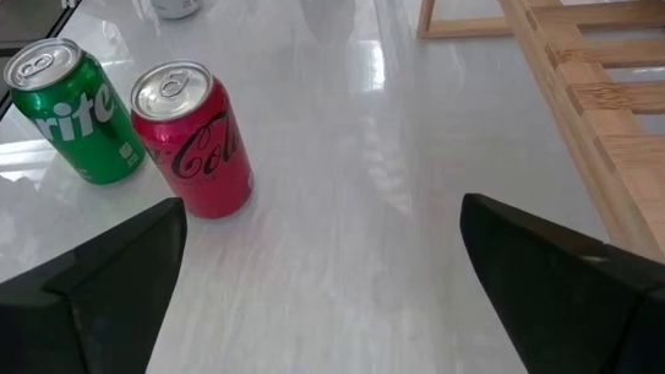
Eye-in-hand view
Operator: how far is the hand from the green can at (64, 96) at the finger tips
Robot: 24.7 cm
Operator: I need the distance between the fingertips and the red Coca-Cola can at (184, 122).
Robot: 15.6 cm
